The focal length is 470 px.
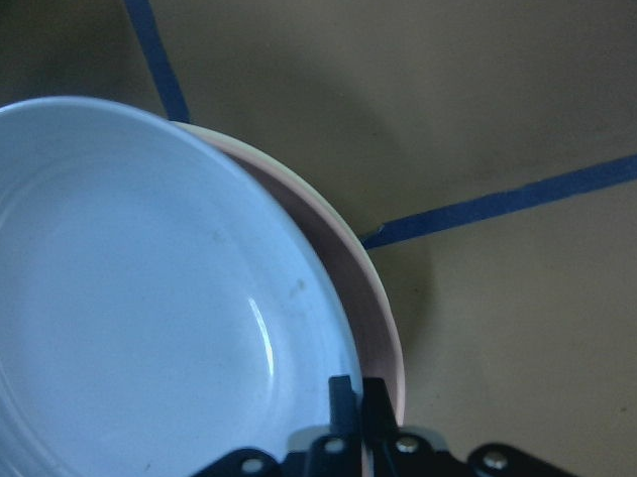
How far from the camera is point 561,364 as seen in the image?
20.8 centimetres

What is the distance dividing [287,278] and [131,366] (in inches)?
3.67

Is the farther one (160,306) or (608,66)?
(160,306)

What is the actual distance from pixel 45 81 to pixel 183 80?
64mm

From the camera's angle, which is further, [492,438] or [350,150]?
[492,438]

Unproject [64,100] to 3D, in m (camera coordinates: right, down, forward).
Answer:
(-0.087, -0.047, 0.161)

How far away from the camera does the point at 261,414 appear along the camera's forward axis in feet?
0.635

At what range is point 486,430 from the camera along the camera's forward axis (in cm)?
22.3

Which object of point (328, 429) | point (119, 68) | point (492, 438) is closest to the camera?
point (328, 429)

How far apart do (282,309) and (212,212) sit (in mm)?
46

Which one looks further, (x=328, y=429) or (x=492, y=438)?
(x=492, y=438)

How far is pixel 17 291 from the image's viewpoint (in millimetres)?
207

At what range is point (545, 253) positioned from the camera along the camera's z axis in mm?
195

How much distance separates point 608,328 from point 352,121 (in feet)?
0.461

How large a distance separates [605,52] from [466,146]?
58mm

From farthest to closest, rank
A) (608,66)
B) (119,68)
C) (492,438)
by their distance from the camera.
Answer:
(492,438)
(119,68)
(608,66)

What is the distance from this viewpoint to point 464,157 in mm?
189

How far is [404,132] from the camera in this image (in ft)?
0.623

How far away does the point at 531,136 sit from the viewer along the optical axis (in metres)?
0.183

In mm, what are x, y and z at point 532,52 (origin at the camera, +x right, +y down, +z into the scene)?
(80, -70, 175)

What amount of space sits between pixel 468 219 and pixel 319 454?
12.1cm

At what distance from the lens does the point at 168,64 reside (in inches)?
7.73

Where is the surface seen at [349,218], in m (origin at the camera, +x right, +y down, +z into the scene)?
(0.014, -0.009, 0.203)
